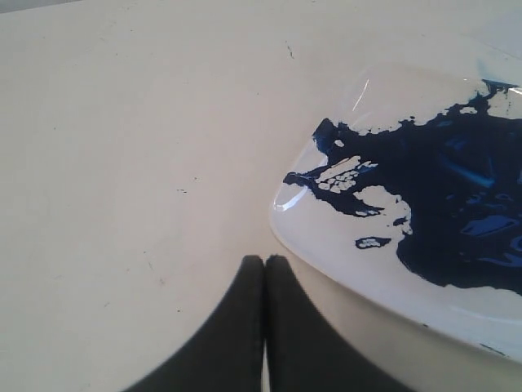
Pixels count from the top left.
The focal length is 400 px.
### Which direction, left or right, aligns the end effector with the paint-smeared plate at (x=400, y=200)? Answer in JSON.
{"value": "right"}

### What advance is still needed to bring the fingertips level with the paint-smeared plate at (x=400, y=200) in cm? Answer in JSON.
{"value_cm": 16.5}

